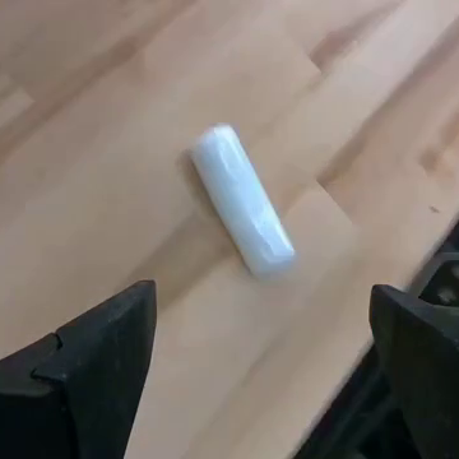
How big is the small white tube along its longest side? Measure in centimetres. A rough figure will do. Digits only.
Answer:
8
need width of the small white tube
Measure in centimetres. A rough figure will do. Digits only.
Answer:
3
